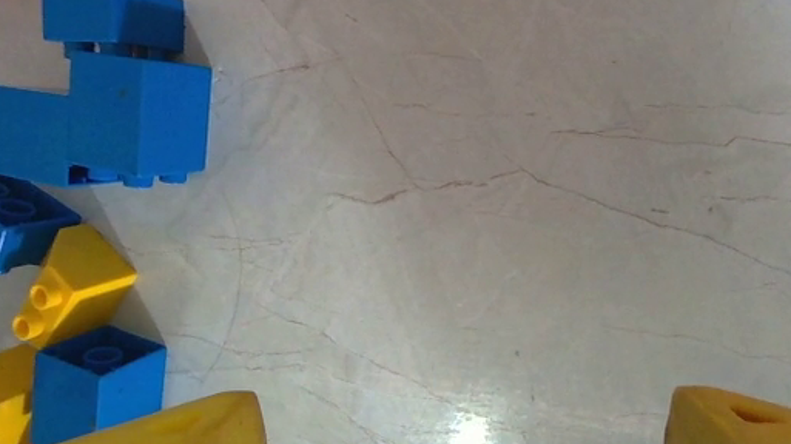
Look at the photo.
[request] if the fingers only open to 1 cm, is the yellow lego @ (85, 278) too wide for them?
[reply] yes
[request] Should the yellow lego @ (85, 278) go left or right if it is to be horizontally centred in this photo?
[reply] right
